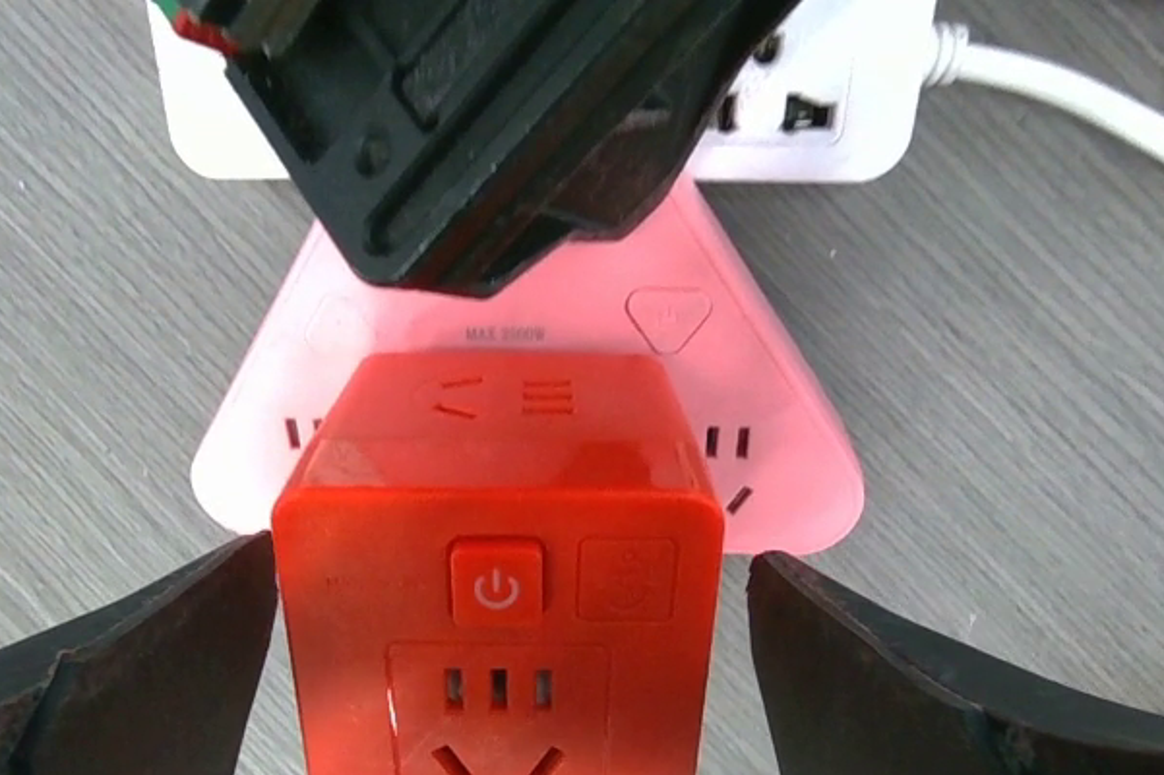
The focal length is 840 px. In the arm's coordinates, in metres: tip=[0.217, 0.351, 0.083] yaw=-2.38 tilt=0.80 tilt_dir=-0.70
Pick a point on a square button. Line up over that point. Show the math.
Square button: pixel (494, 572)
Going straight down, the gripper lands at: (508, 562)
Gap right in the picture: about 0.003 m
Gap up in the picture: about 0.006 m
Picture right, in the arm's axes = (cos(yaw), sin(yaw)) = (cos(-2.38), sin(-2.38)) = (-0.724, -0.690)
Picture up, in the arm's axes = (-sin(yaw), cos(yaw)) = (0.690, -0.724)
Move = gap right * picture right + gap up * picture up = 0.003 * (-0.724, -0.690) + 0.006 * (0.690, -0.724) = (0.002, -0.006) m
Goal = tip + move = (0.217, 0.351) + (0.002, -0.006) = (0.219, 0.345) m
Distance to move = sqrt(0.002^2 + (-0.006)^2) = 0.006 m
Lined up already (within 0.02 m)? 0.006 < 0.02, so yes
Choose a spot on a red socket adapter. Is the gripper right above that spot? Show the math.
Red socket adapter: pixel (500, 522)
Going straight down, the gripper lands at: (508, 562)
Gap right in the picture: about 0.004 m
Gap up in the picture: about 0.013 m
Picture right, in the arm's axes = (cos(yaw), sin(yaw)) = (cos(-2.38), sin(-2.38)) = (-0.724, -0.690)
Picture up, in the arm's axes = (-sin(yaw), cos(yaw)) = (0.690, -0.724)
Move = gap right * picture right + gap up * picture up = 0.004 * (-0.724, -0.690) + 0.013 * (0.690, -0.724) = (0.006, -0.012) m
Goal = tip + move = (0.217, 0.351) + (0.006, -0.012) = (0.223, 0.339) m
Distance to move = sqrt(0.006^2 + (-0.012)^2) = 0.013 m
Lined up (within 0.02 m)? 0.013 < 0.02, so yes
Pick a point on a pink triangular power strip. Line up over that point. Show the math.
Pink triangular power strip: pixel (655, 291)
Going straight down, the gripper lands at: (508, 562)
Gap right in the picture: about 0.026 m
Gap up in the picture: about 0.051 m
Picture right, in the arm's axes = (cos(yaw), sin(yaw)) = (cos(-2.38), sin(-2.38)) = (-0.724, -0.690)
Picture up, in the arm's axes = (-sin(yaw), cos(yaw)) = (0.690, -0.724)
Move = gap right * picture right + gap up * picture up = 0.026 * (-0.724, -0.690) + 0.051 * (0.690, -0.724) = (0.016, -0.055) m
Goal = tip + move = (0.217, 0.351) + (0.016, -0.055) = (0.233, 0.296) m
Distance to move = sqrt(0.016^2 + (-0.055)^2) = 0.057 m
Lined up already (within 0.02 m)? 0.057 >= 0.02, so no
